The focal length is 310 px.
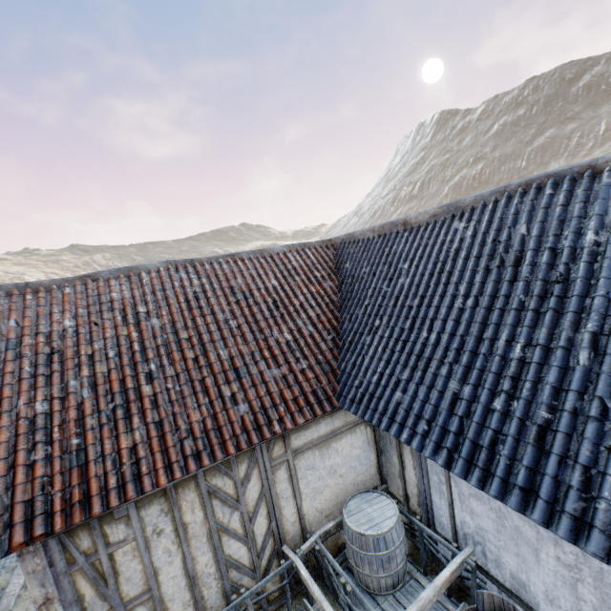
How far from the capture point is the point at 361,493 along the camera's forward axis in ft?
18.3

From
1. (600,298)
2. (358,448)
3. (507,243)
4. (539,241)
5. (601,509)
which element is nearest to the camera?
(601,509)

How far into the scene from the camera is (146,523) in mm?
4113

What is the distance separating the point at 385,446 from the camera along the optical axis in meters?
5.95

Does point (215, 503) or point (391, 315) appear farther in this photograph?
point (391, 315)

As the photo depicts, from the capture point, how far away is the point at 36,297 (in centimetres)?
557

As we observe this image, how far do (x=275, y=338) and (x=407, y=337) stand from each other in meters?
2.50

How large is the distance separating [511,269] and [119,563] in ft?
20.8

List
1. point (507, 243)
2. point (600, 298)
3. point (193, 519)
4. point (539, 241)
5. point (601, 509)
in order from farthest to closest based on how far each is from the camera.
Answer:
1. point (193, 519)
2. point (507, 243)
3. point (539, 241)
4. point (600, 298)
5. point (601, 509)

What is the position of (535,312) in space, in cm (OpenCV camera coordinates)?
(259, 8, 345)

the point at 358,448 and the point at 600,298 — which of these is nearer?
the point at 600,298

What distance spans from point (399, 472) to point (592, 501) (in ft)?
12.1

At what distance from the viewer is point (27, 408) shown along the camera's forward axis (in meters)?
4.31

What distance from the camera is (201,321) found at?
594 centimetres

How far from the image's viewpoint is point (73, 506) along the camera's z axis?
369cm

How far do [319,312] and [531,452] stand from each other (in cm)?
440

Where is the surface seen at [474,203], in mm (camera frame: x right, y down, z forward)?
(2717, -1639, 4926)

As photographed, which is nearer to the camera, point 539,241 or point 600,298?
point 600,298

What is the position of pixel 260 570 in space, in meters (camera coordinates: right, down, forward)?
(-0.73, 4.24, 4.89)

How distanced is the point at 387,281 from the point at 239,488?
434 centimetres

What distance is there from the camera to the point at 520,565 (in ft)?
12.8

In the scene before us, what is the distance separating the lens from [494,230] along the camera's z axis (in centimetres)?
435

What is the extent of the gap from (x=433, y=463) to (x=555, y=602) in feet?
6.06
